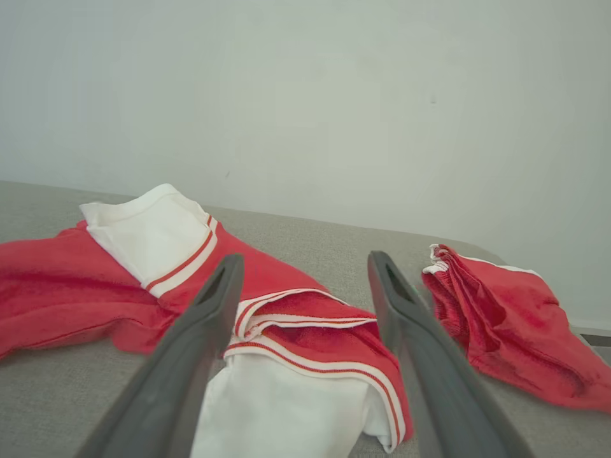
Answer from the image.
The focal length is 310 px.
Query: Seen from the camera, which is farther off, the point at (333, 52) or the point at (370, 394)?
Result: The point at (333, 52)
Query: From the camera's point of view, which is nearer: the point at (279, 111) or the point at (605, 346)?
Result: The point at (279, 111)
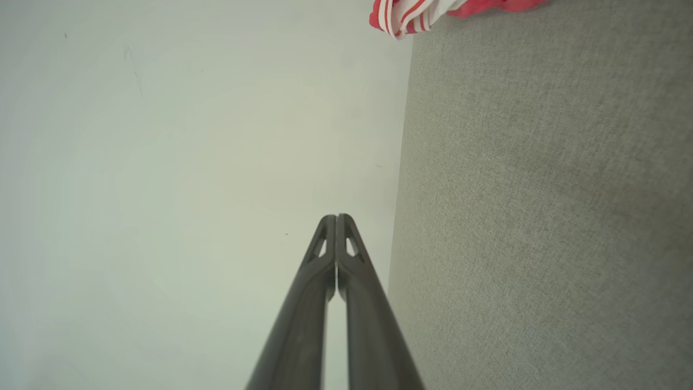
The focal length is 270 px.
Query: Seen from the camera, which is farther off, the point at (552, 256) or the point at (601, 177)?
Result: The point at (552, 256)
